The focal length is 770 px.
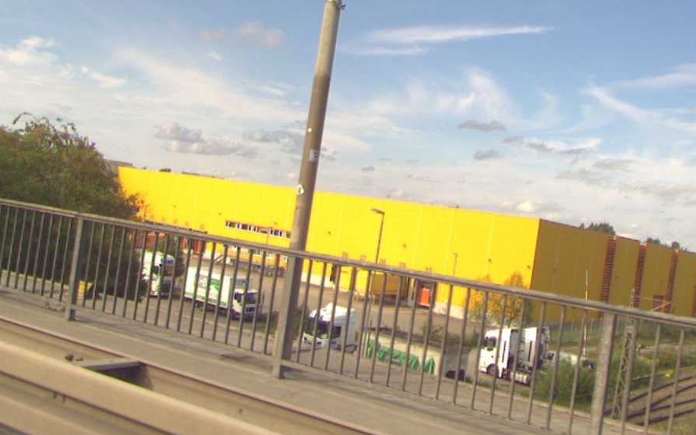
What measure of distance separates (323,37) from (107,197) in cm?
3557

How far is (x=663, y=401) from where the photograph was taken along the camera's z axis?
193ft

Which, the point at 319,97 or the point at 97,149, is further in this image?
the point at 97,149

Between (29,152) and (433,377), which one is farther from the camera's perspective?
(433,377)

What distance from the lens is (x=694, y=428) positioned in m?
48.9

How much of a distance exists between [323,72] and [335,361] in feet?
139

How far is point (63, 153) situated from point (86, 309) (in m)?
38.2

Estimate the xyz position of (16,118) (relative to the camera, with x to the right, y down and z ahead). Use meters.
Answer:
(-18.54, -5.34, 43.90)

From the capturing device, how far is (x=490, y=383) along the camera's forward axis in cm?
4949

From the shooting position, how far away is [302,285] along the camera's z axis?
21.0 feet

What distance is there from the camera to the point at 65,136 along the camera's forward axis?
44531mm

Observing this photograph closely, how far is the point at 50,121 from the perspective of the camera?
44549 millimetres

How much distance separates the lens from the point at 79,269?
7375 millimetres

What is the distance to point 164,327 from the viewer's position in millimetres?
7822

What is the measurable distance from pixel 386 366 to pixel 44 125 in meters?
24.6

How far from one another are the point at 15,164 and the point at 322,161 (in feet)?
112

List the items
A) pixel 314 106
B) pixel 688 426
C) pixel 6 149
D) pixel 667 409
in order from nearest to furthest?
pixel 314 106 < pixel 6 149 < pixel 688 426 < pixel 667 409

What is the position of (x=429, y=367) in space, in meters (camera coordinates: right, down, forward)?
(5.01, 8.77, 46.48)

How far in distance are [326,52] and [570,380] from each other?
165ft

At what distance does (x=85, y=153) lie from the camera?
41947 mm

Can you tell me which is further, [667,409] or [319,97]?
[667,409]

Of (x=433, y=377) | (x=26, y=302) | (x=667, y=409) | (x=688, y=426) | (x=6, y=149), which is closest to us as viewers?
(x=26, y=302)

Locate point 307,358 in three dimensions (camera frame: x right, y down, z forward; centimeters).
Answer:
(-268, 908, 5168)
